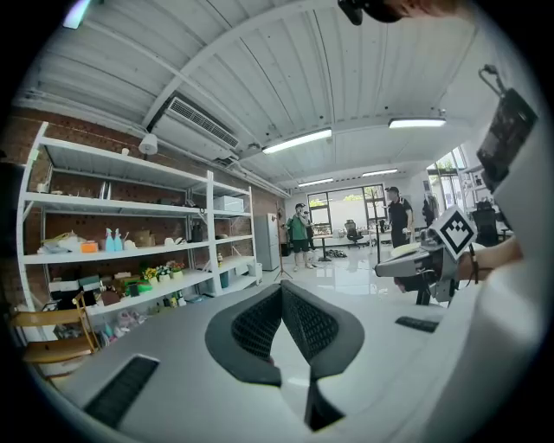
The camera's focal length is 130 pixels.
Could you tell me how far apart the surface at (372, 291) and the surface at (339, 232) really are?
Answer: Straight line: 13 ft.
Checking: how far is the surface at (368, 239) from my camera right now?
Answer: Its depth is about 16 ft.
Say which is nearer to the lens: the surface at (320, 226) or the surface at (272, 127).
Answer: Going with the surface at (272, 127).
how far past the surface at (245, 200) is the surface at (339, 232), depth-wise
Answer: 7 ft, approximately.
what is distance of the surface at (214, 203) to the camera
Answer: 7 ft.
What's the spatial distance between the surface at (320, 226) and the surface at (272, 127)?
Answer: Estimated: 16 ft.
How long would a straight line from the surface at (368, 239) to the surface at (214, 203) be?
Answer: Roughly 19 ft.
